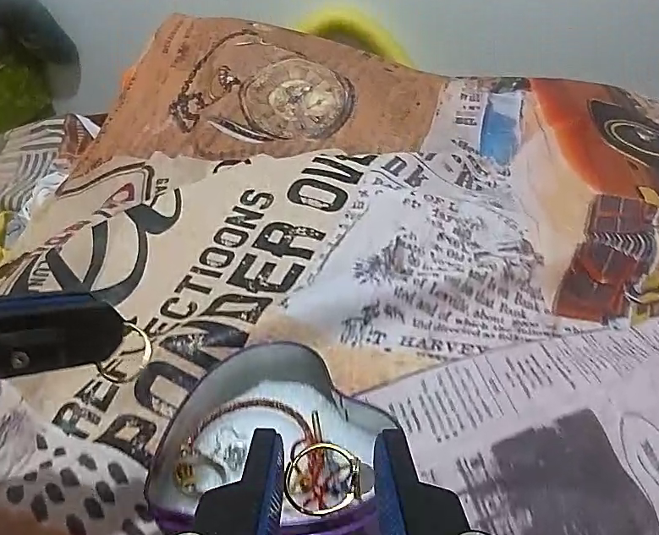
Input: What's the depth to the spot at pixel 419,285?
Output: Looking through the camera, the spot at pixel 419,285 is about 11.5 inches away.
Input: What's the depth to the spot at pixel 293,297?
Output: Looking through the camera, the spot at pixel 293,297 is about 11.2 inches away.
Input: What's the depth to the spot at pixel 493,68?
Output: Looking through the camera, the spot at pixel 493,68 is about 50.4 inches away.
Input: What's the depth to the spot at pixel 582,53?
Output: Looking through the camera, the spot at pixel 582,53 is about 46.5 inches away.
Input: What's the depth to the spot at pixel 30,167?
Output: Looking through the camera, the spot at pixel 30,167 is about 36.1 inches away.
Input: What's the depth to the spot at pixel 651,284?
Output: Looking through the camera, the spot at pixel 651,284 is about 12.9 inches away.
